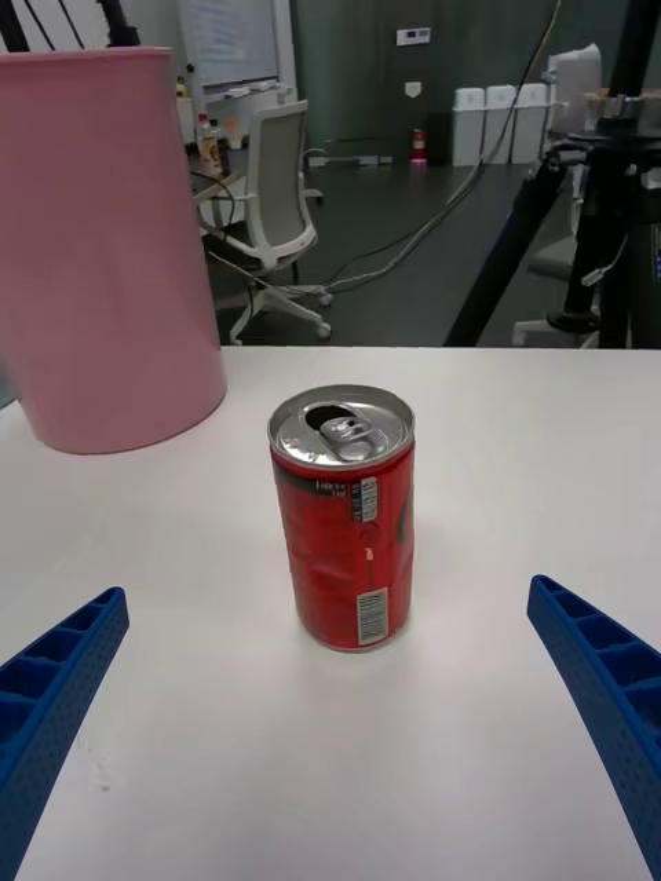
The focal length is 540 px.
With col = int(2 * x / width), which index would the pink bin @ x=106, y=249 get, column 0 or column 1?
Column 0
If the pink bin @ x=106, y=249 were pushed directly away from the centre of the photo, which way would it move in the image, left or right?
Left
